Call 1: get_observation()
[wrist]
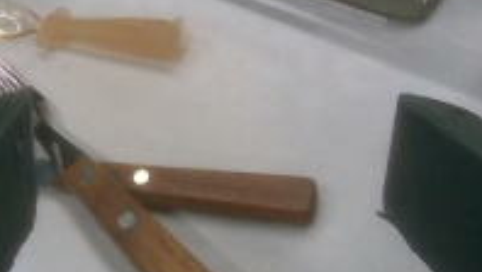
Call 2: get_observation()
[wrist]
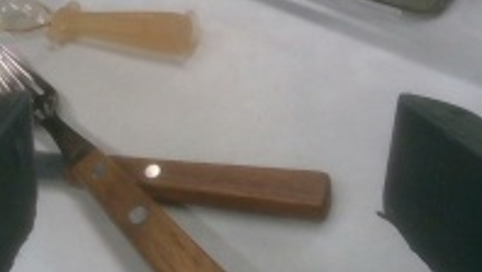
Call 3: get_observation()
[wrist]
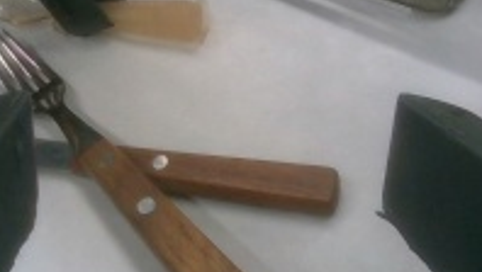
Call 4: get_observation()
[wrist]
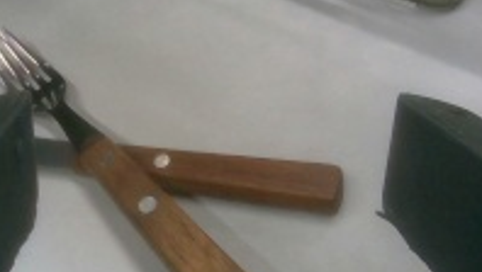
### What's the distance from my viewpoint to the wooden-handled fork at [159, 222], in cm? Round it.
16

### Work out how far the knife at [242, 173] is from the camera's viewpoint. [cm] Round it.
18

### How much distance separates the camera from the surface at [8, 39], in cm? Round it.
26

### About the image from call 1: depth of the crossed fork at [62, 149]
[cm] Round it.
20

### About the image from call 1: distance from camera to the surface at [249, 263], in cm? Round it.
18

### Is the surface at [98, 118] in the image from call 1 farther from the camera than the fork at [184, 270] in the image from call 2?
Yes

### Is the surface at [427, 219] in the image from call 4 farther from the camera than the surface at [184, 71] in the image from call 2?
No

